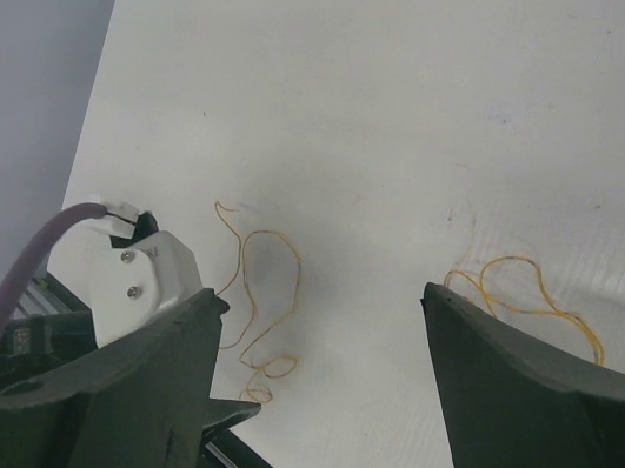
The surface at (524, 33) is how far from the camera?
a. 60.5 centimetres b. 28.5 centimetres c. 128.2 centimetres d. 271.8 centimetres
b. 28.5 centimetres
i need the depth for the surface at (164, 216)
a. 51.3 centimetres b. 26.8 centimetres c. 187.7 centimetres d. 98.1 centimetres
a. 51.3 centimetres
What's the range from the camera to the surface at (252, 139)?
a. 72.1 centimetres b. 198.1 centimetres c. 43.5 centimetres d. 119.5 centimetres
c. 43.5 centimetres
